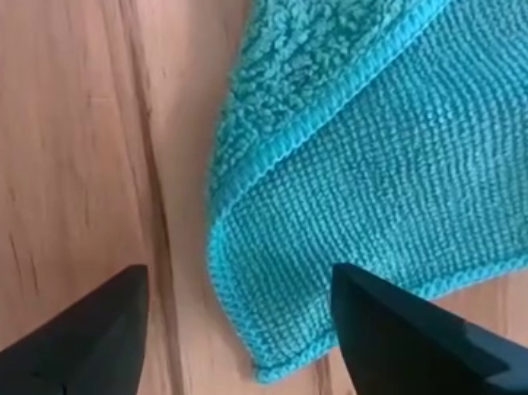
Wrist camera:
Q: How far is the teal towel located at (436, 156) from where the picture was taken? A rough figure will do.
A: Relative to the camera, the teal towel sits at a depth of 115mm.
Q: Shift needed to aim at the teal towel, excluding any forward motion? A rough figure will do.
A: Relative to where the gripper currently aims, the teal towel lies 49mm right and 26mm up.
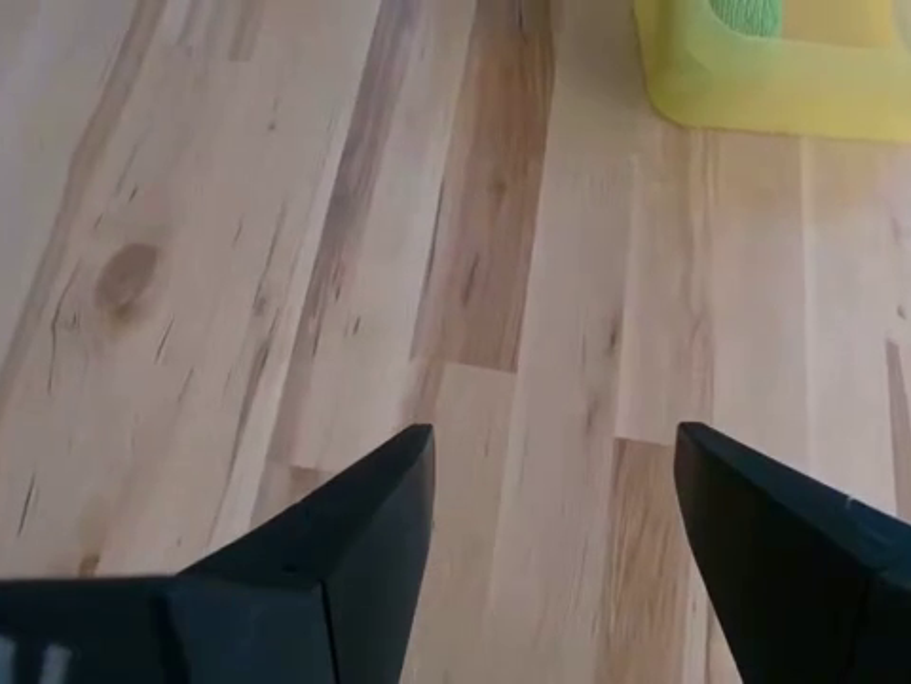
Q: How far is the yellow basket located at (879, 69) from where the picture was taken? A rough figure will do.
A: Relative to the camera, the yellow basket sits at a depth of 292mm.
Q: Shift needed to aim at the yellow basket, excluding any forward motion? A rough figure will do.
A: Relative to where the gripper currently aims, the yellow basket lies 172mm right and 76mm up.
